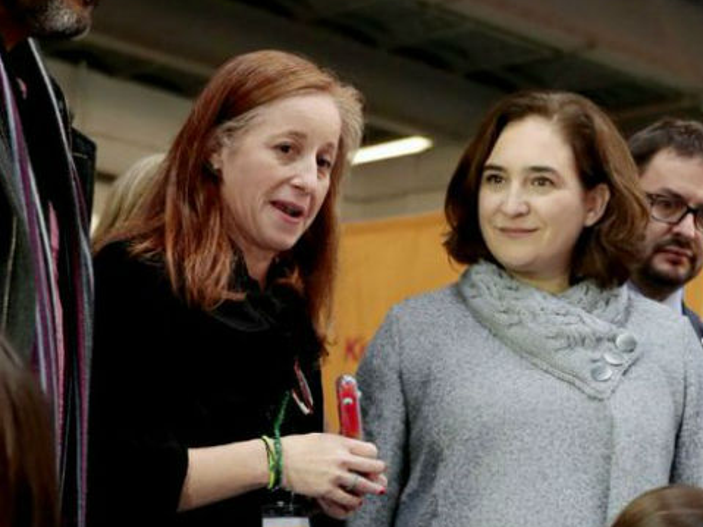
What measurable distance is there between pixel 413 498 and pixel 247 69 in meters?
0.66

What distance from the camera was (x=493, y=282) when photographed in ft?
8.18

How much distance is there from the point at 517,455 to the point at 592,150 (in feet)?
1.62

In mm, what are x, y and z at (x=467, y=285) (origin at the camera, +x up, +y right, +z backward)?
(-33, 175, -2518)

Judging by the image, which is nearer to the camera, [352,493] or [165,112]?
[352,493]

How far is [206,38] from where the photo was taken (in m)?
9.21

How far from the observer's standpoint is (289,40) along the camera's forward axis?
9.58 m

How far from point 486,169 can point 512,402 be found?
38 centimetres

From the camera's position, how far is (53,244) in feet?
6.81

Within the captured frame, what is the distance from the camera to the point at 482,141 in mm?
2554

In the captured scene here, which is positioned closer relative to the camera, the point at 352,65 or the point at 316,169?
the point at 316,169

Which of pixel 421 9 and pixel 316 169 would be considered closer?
pixel 316 169

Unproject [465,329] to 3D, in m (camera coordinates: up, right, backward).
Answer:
(-0.10, 0.17, -2.47)

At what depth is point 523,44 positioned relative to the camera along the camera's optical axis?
30.9ft

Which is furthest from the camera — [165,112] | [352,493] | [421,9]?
[165,112]

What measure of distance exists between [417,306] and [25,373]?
98cm

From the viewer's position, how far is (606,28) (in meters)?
8.59

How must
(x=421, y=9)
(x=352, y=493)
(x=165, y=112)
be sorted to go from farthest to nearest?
(x=165, y=112) > (x=421, y=9) > (x=352, y=493)

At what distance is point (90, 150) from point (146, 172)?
0.42 m

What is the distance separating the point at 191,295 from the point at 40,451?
26.6 inches

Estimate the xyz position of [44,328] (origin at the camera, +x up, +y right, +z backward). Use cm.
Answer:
(-7, -35, -194)

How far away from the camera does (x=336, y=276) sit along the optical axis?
2535mm

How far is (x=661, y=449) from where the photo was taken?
2.42 meters
